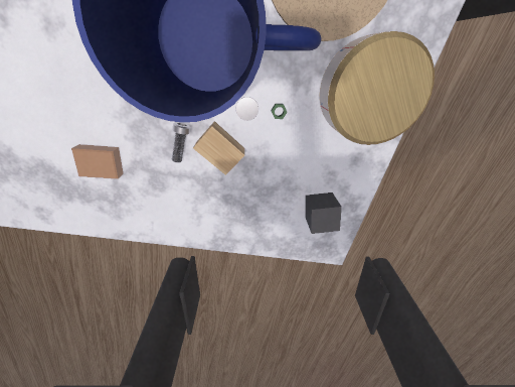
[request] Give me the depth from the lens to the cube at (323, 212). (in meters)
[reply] 0.255 m
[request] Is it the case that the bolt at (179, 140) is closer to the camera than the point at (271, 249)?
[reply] yep
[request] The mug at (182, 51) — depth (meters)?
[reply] 0.205 m
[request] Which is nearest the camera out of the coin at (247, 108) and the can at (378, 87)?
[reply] the can
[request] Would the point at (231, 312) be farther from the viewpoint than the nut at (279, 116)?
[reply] yep
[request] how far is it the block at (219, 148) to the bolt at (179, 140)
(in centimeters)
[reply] 3.9 cm
